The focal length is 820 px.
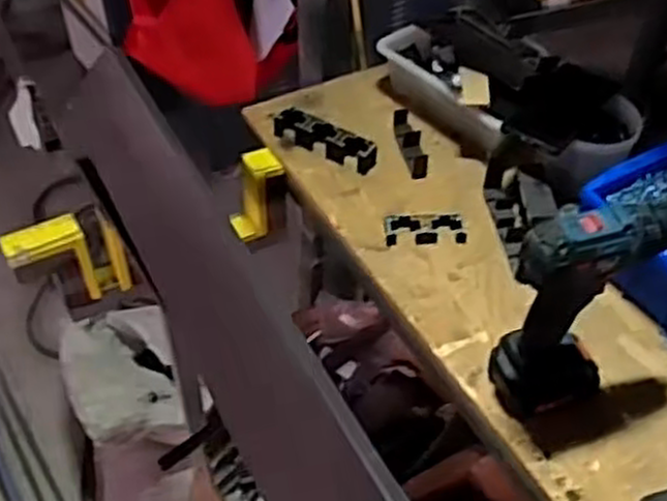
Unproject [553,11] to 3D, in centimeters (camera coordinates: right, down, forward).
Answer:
(28.3, -30.6, 104.0)

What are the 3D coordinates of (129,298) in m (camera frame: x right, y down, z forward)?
(-0.252, 0.060, 1.023)

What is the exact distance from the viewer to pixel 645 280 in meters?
0.83

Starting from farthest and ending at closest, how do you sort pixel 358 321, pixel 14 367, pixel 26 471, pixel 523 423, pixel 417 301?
1. pixel 14 367
2. pixel 26 471
3. pixel 358 321
4. pixel 417 301
5. pixel 523 423

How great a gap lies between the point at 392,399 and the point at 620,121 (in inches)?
26.46

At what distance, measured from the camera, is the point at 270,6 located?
6.231 ft

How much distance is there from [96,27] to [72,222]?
1.19 m

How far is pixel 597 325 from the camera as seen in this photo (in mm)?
833

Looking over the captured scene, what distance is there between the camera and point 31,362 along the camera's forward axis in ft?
6.21

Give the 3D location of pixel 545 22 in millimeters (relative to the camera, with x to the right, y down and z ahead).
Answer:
(277, -298, 1058)

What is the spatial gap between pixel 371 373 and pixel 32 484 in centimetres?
77.6

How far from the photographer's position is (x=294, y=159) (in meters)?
1.02

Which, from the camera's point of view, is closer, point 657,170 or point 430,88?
point 657,170

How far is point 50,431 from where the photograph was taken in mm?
1765

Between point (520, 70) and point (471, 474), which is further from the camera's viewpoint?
point (471, 474)

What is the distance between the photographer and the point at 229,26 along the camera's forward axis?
181.2cm

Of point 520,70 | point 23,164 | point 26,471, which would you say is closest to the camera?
point 520,70

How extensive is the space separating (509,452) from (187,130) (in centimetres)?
131.1

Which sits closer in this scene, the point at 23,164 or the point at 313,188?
the point at 313,188

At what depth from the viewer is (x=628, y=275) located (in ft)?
2.77

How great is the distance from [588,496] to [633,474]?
5.0 centimetres

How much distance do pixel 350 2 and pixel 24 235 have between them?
53.1 centimetres

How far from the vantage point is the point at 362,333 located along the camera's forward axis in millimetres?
1434
